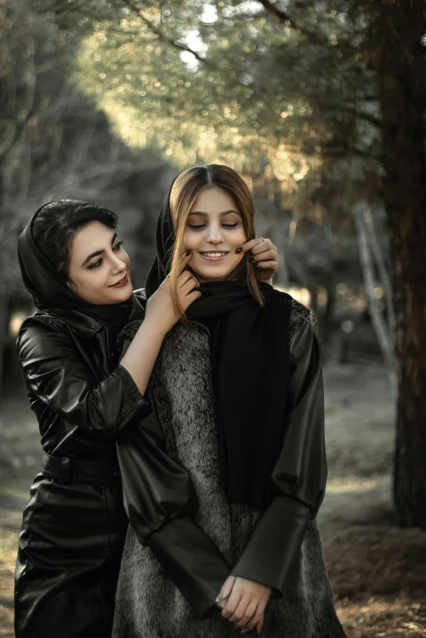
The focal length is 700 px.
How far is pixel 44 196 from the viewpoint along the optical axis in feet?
32.7

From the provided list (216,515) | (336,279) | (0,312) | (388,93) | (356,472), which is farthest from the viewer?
(336,279)

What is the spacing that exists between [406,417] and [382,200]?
1.53 metres

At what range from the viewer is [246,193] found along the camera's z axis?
2.00 metres

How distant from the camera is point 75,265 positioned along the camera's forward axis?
2.07 m

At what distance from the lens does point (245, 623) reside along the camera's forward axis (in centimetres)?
167

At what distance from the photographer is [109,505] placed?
6.78 ft

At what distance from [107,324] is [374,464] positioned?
20.5 feet

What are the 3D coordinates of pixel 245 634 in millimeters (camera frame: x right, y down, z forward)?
(81, 789, 1763)

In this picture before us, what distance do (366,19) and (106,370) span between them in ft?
7.55

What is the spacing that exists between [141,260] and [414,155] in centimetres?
996

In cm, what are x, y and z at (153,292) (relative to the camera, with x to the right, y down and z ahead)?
(-18, -8, 210)

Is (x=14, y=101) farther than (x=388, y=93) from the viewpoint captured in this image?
Yes

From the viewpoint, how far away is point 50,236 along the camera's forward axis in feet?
6.87

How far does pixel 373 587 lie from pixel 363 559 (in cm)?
35

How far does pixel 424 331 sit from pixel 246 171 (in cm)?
166

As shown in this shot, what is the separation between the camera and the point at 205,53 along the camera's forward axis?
441 centimetres

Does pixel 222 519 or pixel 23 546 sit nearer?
pixel 222 519

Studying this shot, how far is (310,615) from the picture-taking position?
1.83 metres

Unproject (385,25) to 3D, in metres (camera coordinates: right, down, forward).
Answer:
(0.79, -1.34, 3.18)

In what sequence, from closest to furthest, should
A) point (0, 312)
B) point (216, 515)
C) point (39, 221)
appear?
point (216, 515) → point (39, 221) → point (0, 312)

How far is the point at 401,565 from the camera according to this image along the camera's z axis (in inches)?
158

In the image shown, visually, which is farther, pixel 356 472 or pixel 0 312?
pixel 0 312
